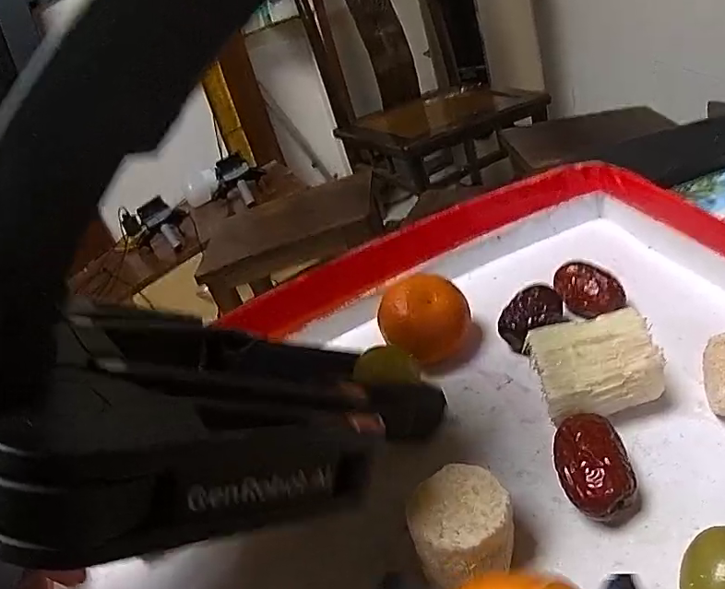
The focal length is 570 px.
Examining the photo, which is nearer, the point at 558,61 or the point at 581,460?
the point at 581,460

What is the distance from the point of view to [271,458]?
94 millimetres

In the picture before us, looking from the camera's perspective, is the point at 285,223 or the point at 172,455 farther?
the point at 285,223

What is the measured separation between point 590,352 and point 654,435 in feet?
0.114

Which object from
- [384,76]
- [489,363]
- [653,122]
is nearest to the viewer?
[489,363]

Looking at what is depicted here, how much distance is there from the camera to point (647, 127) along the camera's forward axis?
41.44 inches

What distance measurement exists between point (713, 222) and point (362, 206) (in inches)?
36.33

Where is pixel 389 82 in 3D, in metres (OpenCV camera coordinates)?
(0.048, -0.619, 1.576)

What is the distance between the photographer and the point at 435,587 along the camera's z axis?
0.135 m

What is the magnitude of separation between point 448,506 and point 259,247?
1.028m

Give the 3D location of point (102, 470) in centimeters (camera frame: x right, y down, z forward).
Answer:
(-3.9, 2.2, 7.3)

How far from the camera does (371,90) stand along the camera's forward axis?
63.35 inches

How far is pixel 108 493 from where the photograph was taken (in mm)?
74

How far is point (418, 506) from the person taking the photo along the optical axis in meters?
0.130

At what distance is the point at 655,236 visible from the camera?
9.09 inches

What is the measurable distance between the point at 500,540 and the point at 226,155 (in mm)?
1946

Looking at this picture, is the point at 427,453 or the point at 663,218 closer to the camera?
the point at 427,453

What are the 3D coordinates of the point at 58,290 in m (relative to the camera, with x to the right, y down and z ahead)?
(-0.048, -0.004, 0.081)

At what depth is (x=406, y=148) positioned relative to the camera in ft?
4.294

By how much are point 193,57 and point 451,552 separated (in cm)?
11.4

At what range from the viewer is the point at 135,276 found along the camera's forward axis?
1623 millimetres

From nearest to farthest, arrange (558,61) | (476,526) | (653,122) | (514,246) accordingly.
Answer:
(476,526)
(514,246)
(653,122)
(558,61)

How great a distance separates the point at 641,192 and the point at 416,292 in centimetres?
11.8
